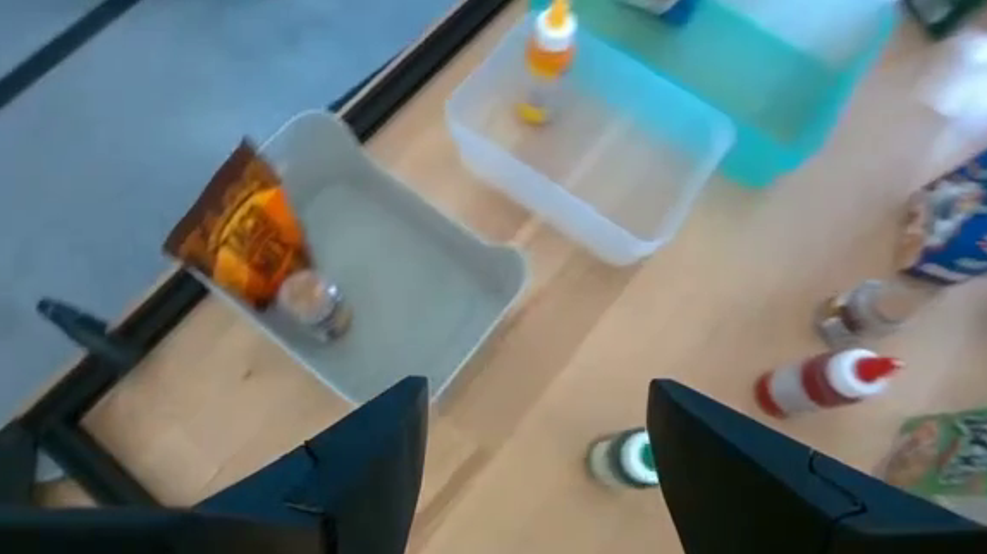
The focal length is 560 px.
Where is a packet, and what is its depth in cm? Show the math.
Position in the image: (236, 238)
Endpoints: (216, 280), (282, 192)
Apparent size = √((282 - 216)² + (280 - 192)²) = 110 px
Actual size ≈ 6.9 cm
Depth = focal length · actual size / apparent size = 560 · 6.9 / 110 = 35.1 cm
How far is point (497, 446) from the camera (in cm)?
39.4
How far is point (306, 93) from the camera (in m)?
1.438
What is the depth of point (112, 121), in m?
1.374
